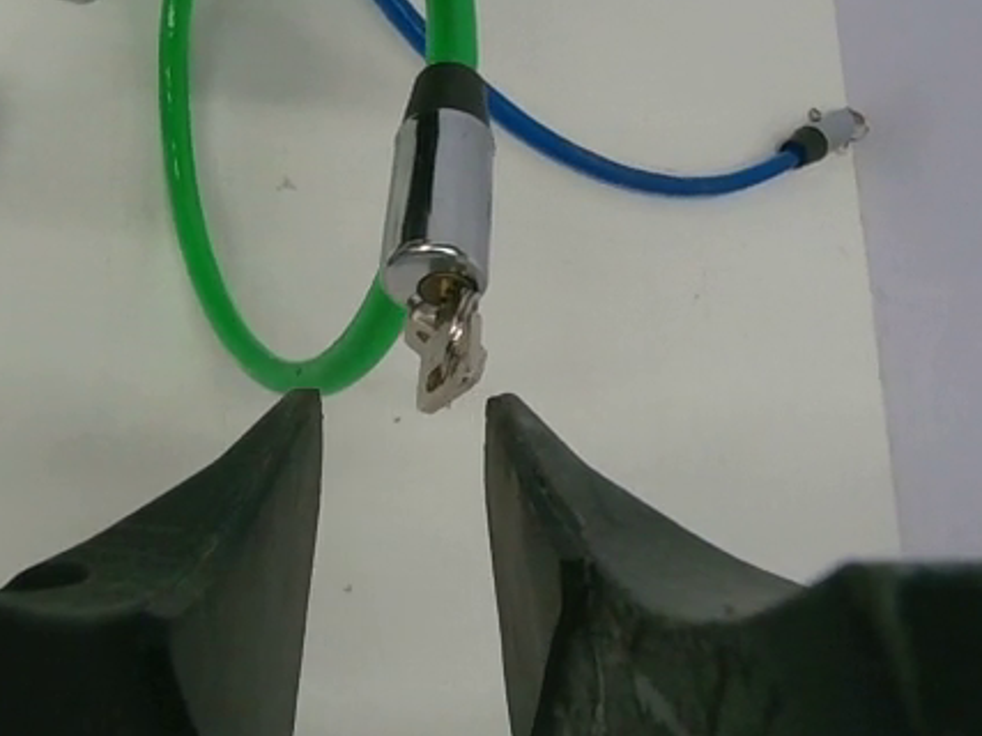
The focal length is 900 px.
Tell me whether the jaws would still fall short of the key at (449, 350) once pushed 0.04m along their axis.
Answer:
no
